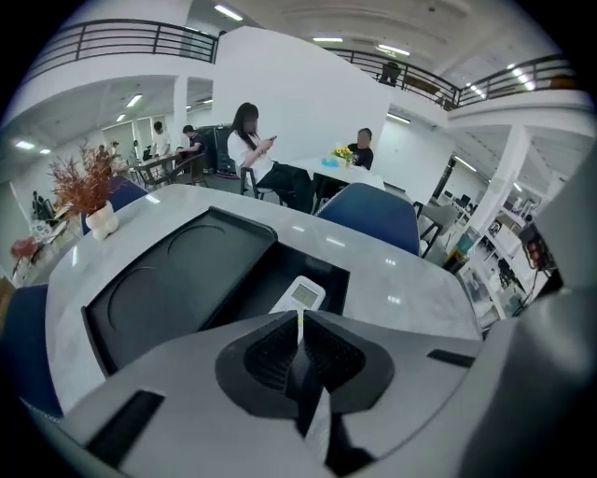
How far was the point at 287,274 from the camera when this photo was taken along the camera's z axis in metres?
0.222

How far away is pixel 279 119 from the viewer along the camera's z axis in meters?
2.028

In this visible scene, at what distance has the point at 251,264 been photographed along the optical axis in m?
0.156

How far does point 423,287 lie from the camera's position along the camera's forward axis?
248 millimetres

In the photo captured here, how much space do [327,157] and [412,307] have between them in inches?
49.07

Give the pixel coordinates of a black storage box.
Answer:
[167, 285]

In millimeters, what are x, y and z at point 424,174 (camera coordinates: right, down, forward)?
(3805, -2061, 3231)

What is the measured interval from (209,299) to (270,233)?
11.2 centimetres

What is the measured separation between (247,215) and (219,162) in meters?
3.131

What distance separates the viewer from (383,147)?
10.670ft

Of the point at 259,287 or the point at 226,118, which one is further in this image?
the point at 226,118

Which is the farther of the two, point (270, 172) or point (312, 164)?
point (270, 172)

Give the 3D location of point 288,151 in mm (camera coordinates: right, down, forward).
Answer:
(-213, -1663, 2349)

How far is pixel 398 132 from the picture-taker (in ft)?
9.410

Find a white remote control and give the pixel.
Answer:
[297, 296]

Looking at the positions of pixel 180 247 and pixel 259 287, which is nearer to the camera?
pixel 180 247

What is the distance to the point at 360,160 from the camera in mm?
1605

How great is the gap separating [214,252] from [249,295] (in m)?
0.076

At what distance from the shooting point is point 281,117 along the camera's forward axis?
2.004 meters
